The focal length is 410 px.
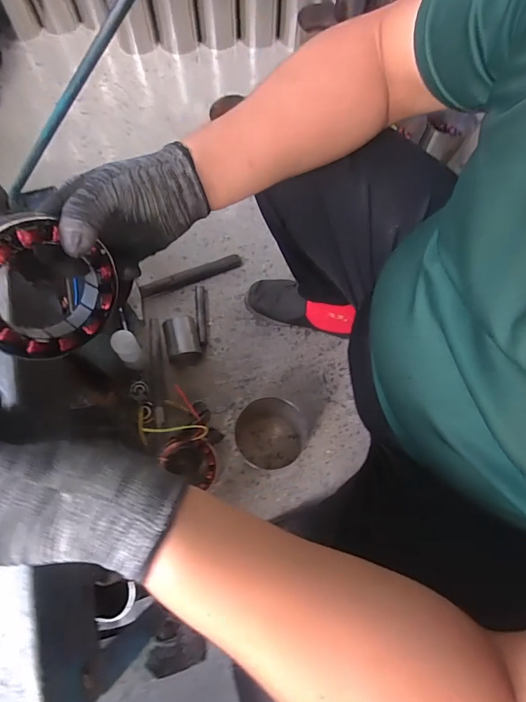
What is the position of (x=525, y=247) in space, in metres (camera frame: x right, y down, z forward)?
(0.167, -0.066, 0.260)

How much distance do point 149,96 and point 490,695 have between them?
140.3 cm

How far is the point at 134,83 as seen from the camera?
3.926 feet

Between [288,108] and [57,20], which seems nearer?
[288,108]

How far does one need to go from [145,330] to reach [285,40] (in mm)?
1009

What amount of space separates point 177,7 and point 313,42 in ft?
3.428

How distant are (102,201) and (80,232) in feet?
0.097

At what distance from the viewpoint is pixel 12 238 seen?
304 mm

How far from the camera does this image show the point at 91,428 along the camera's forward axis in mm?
751

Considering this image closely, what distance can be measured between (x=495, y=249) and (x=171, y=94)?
1.202 meters

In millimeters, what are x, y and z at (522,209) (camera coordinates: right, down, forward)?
(163, -88, 255)

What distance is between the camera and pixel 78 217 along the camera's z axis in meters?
0.305

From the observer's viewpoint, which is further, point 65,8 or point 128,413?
point 65,8

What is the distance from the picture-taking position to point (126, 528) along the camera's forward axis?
20.7cm

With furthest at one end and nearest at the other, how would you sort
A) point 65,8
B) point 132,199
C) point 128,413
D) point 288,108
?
point 65,8 > point 128,413 > point 288,108 > point 132,199

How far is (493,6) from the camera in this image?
26.0 centimetres

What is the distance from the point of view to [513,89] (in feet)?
0.840

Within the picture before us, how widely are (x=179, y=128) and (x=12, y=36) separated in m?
0.642

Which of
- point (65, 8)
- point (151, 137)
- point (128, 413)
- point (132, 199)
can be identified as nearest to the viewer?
point (132, 199)

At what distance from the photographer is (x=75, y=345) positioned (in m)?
0.361

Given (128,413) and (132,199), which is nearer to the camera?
(132,199)

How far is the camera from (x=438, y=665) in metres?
0.227

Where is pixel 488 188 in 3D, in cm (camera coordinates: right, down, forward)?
(15.1, -10.8, 27.2)
